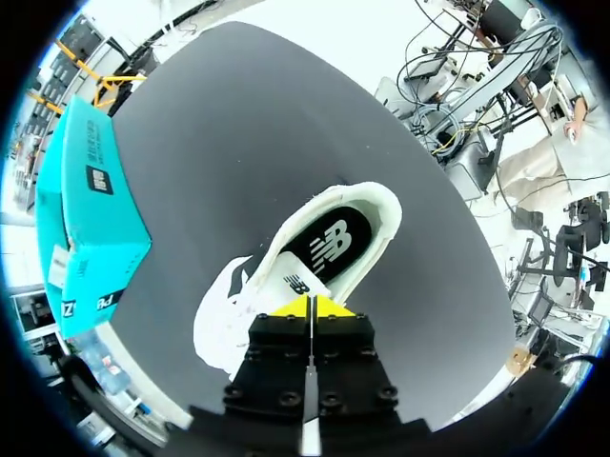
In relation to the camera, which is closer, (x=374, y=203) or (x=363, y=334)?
(x=363, y=334)

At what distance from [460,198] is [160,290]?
50.1 centimetres

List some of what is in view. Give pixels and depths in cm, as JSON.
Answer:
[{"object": "tongue", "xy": [296, 284], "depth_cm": 16.7}]

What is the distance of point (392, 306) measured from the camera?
0.244 meters

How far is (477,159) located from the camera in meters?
0.715

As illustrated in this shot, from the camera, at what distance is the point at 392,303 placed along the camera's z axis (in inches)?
9.62

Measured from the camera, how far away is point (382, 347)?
23.9 cm

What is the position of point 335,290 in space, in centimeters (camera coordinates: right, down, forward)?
(2.0, 6.1, 16.9)

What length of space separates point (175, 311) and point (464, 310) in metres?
0.474

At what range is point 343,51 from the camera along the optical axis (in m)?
1.088

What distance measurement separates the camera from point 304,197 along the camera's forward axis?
25.0 cm

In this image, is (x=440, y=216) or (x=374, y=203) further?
(x=440, y=216)

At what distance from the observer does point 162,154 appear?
249 millimetres

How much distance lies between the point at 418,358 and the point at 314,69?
0.511 m

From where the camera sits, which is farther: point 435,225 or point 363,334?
point 435,225

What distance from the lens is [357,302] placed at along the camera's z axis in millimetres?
243

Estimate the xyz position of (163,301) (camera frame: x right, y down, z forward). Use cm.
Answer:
(-23.5, 12.6, 23.4)

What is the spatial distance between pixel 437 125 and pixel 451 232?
0.892 m
